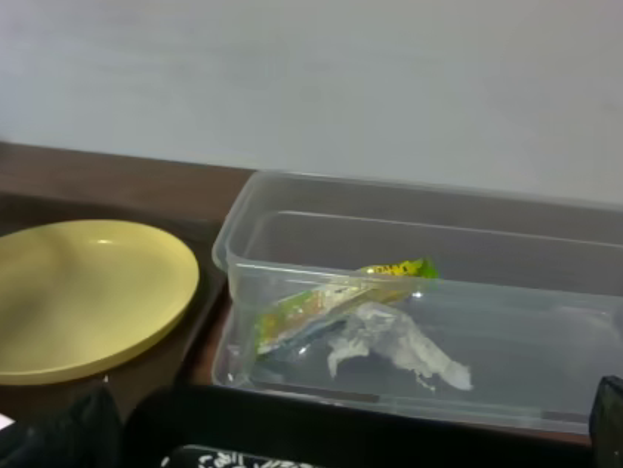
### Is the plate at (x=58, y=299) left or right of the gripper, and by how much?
left: 21.6 centimeters

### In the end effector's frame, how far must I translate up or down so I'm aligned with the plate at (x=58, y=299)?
down: 11.3 centimeters

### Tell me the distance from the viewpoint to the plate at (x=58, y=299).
35.7 centimeters

